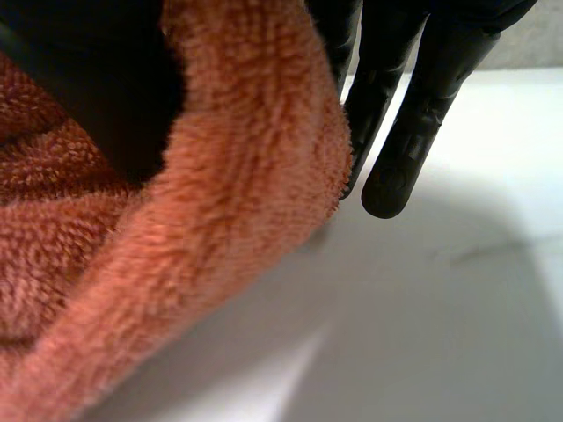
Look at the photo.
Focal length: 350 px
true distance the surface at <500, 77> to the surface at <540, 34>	12.2 cm
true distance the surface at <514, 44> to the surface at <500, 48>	1.6 cm
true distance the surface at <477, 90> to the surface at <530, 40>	21.3 cm
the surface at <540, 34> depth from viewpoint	46.9 cm
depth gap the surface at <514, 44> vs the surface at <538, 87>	13.6 cm
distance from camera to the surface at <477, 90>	36.0 cm
